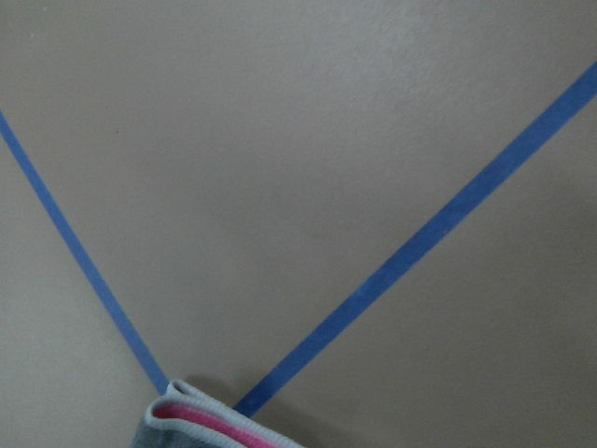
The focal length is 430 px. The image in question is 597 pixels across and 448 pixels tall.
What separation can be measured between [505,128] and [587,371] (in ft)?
0.365

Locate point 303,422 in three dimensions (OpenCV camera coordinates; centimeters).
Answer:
(0.3, 10.5, 22.6)

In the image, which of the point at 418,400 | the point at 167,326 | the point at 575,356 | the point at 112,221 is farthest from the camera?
the point at 112,221

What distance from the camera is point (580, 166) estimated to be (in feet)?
0.613

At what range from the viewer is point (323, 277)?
228mm

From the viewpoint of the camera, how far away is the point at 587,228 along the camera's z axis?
0.184 meters

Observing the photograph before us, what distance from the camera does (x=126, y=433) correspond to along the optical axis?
0.882 feet

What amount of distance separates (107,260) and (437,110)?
0.224 meters

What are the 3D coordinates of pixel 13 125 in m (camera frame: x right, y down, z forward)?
(-0.222, -0.075, 0.333)

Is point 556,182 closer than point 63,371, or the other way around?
point 556,182

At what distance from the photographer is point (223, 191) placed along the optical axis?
0.839ft

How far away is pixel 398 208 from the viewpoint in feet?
0.706

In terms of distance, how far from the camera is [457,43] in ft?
0.689

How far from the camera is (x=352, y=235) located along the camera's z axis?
22.4cm

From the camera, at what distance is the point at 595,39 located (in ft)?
0.615

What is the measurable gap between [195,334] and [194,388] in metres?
0.031

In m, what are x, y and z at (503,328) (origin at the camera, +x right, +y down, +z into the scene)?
(0.092, 0.048, 0.194)

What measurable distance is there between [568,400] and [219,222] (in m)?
0.193

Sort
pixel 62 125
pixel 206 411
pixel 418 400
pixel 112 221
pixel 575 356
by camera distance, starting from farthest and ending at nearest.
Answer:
pixel 62 125, pixel 112 221, pixel 206 411, pixel 418 400, pixel 575 356

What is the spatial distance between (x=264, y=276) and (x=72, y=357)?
0.513ft

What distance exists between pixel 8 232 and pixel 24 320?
68 mm

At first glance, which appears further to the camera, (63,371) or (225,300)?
(63,371)
